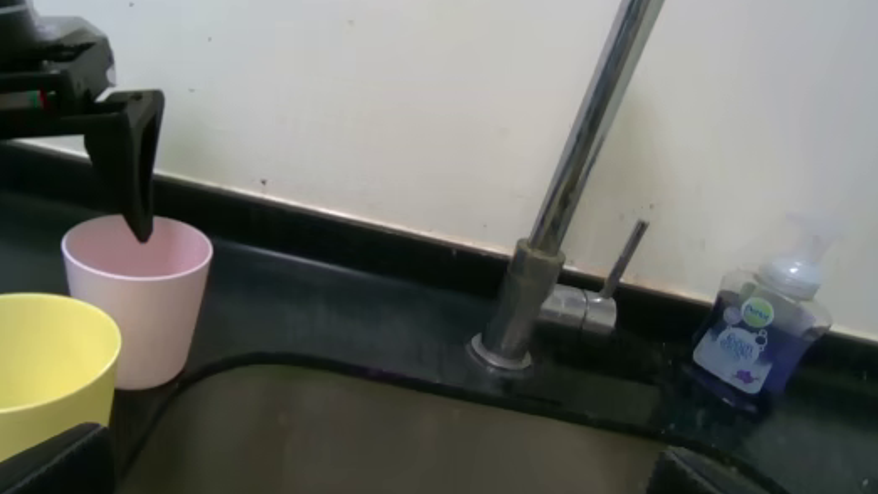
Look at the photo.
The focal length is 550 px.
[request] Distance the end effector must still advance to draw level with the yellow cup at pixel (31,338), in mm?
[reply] 116 mm
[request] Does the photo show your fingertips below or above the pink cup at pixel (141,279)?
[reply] below
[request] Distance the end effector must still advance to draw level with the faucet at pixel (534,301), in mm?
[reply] 268 mm
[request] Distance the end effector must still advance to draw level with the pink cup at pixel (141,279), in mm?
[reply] 153 mm
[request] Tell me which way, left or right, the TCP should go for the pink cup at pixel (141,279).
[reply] left
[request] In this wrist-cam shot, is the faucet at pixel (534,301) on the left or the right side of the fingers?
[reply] right
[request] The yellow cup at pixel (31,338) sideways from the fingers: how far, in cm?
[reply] 17.1 cm to the left
